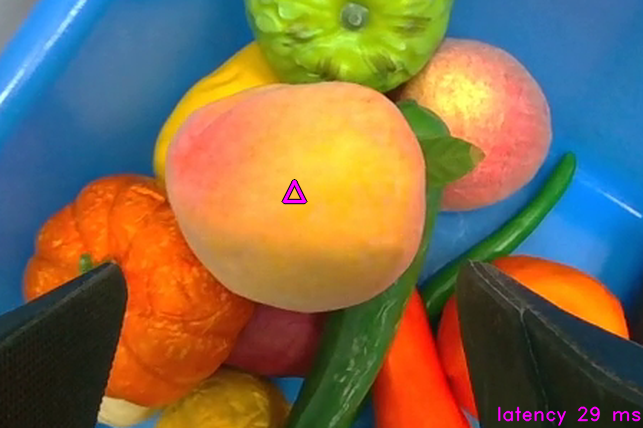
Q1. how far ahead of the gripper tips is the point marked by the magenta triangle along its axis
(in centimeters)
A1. 2.2

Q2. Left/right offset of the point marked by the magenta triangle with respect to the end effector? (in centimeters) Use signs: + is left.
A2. -0.1

